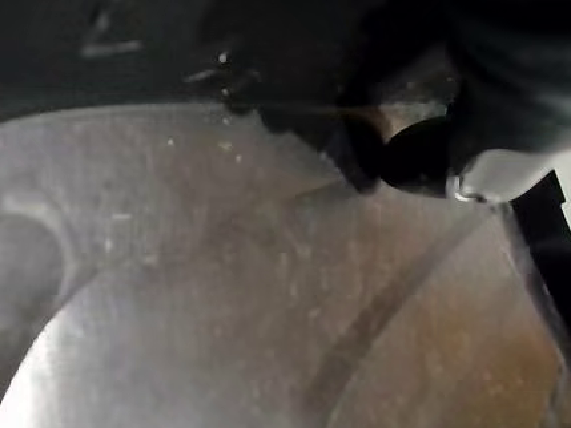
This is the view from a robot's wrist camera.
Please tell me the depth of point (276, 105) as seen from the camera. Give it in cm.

8.5

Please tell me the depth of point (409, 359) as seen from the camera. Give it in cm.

10.7

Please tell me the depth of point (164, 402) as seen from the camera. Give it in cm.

6.7

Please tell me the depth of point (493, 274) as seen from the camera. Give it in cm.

13.7

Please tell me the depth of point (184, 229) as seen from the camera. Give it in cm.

7.0

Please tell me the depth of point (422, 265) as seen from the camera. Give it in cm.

11.4

